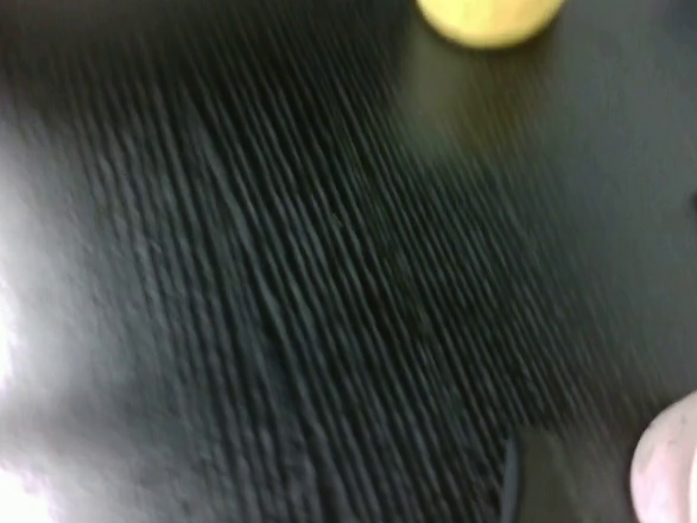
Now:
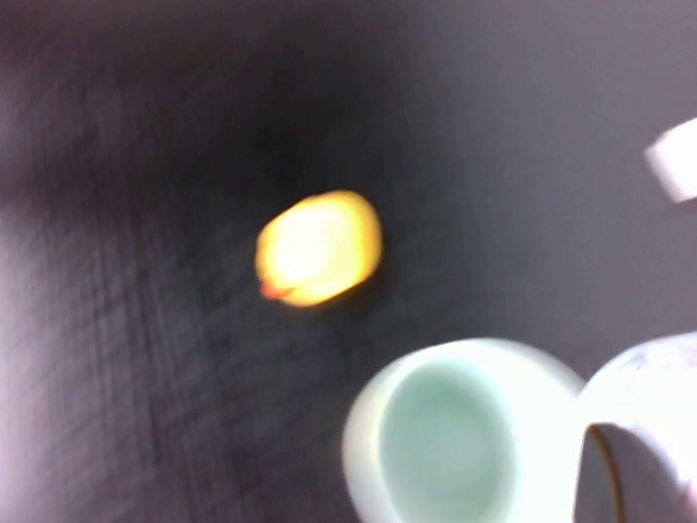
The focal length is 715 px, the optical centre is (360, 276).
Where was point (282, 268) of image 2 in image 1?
out of view
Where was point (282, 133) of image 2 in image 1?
out of view
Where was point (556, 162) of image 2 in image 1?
out of view
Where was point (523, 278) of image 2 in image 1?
out of view
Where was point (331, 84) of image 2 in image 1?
out of view
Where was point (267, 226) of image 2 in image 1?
out of view
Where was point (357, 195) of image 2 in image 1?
out of view
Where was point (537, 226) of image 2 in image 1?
out of view
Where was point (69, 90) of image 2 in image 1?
out of view
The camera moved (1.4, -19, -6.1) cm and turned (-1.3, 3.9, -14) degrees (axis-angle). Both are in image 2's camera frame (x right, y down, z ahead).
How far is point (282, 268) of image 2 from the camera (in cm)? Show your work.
Same point in image 1: out of view, so can't triangulate
Depth by eye: about 35.3 cm
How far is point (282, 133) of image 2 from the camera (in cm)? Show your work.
Same point in image 1: out of view, so can't triangulate
Depth by eye: about 37.7 cm
